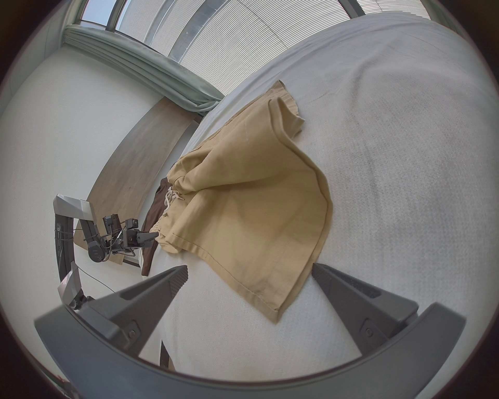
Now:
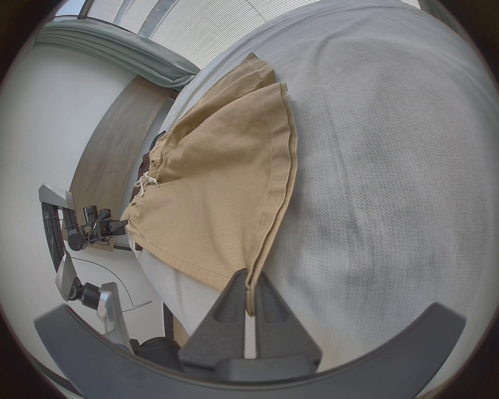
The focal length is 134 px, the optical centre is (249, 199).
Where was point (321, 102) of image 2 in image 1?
[365, 171]
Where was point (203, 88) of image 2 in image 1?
[224, 118]
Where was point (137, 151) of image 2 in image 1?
[158, 171]
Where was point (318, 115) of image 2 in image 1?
[360, 194]
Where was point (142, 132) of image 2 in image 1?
[165, 153]
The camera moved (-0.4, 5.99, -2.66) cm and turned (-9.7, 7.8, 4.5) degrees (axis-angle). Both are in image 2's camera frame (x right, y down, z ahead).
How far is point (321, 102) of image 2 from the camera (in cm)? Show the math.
In image 1: (365, 171)
Lens distortion: too large to triangulate
Estimated depth: about 10.8 cm
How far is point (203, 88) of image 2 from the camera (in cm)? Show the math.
In image 1: (224, 118)
Lens distortion: too large to triangulate
Estimated depth: about 42.7 cm
